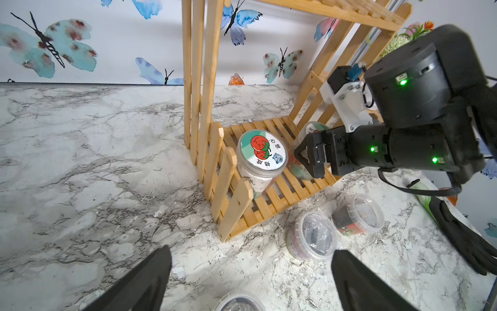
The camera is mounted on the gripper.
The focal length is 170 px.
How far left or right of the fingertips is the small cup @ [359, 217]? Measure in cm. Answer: Best guess: 19 centimeters to the right.
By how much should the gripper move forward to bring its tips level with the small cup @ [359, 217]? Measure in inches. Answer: 7 inches along the approach axis.
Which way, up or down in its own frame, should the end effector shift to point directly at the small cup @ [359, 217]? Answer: It's down.
